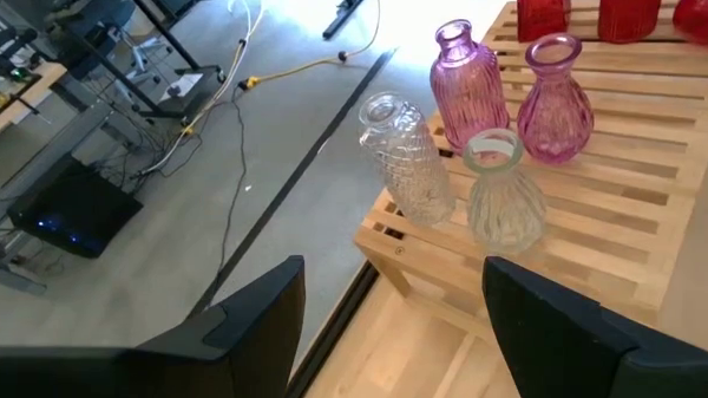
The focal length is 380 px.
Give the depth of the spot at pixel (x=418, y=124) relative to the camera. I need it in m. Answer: 0.290 m
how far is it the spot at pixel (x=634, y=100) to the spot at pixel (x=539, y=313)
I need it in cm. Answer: 37.3 cm
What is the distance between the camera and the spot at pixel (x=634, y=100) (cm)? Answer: 35.2 cm
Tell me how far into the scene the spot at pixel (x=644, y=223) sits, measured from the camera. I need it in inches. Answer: 11.3 in
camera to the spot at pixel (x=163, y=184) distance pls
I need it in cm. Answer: 261.4 cm
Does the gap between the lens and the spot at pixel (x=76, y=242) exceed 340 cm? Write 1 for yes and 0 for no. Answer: 0
